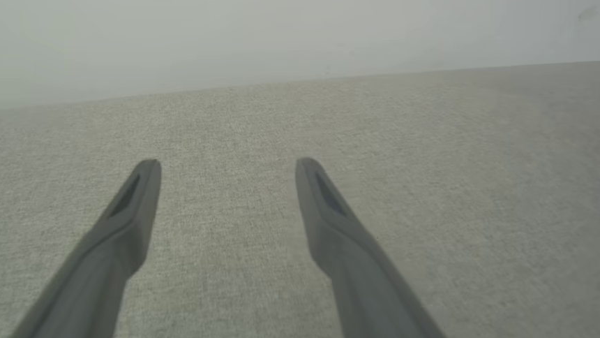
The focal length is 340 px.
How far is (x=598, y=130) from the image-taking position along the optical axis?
30.5cm

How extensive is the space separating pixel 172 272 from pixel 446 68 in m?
0.602

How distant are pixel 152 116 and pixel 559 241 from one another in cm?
29.2

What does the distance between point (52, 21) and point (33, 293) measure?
0.395 metres

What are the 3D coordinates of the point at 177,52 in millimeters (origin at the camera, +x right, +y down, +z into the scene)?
(-173, -167, 457)

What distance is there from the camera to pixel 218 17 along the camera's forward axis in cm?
44.7

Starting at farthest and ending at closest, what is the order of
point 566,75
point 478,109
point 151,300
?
1. point 566,75
2. point 478,109
3. point 151,300

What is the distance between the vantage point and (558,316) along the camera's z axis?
0.169 m

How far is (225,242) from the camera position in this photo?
178 millimetres

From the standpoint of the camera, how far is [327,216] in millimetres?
83

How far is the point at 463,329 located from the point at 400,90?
0.248m

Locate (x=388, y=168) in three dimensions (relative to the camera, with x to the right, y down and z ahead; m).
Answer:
(0.058, -0.001, 0.239)

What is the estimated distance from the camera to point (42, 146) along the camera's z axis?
233mm

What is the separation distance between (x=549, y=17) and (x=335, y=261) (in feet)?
2.444

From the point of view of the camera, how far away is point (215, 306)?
15.2 cm

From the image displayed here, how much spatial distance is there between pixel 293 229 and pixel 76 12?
41.3 cm

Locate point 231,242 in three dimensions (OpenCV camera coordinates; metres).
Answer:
(-0.036, 0.038, 0.178)

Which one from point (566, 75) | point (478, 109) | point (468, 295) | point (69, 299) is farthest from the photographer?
point (566, 75)

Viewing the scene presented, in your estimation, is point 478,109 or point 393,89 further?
point 393,89

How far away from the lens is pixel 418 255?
18.6cm

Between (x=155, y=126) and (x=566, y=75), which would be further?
(x=566, y=75)

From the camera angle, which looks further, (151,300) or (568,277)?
(568,277)

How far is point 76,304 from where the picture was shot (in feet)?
0.196
